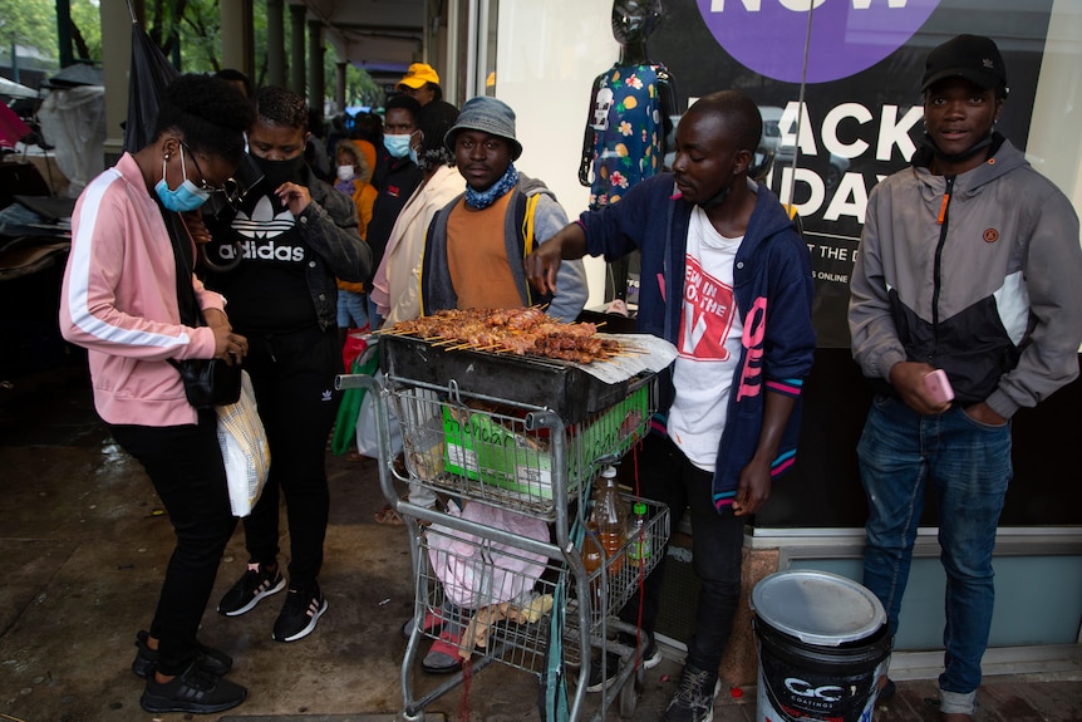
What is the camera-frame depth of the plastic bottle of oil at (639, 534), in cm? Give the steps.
Opposite edges: (644, 503), (637, 567)
Physical span parallel to the image plane ≈ 22.2 cm
Apparent span = √((644 − 637)² + (567 − 503)²) = 64 px
Focal length ≈ 770 px
Depth = focal length × physical span / apparent span = 770 × 22.2 / 64 = 267.1 cm
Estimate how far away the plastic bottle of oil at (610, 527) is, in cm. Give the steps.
Opposite edges: (610, 465), (610, 574)
Physical span parallel to the image plane ≈ 37.9 cm
Apparent span = 574 − 465 = 109 px
Depth = focal length × physical span / apparent span = 770 × 37.9 / 109 = 267.7 cm
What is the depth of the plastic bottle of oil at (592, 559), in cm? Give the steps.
Opposite edges: (587, 522), (601, 604)
Physical span parallel to the image plane ≈ 28.6 cm
Apparent span = √((601 − 587)² + (604 − 522)²) = 83 px
Depth = focal length × physical span / apparent span = 770 × 28.6 / 83 = 265.3 cm
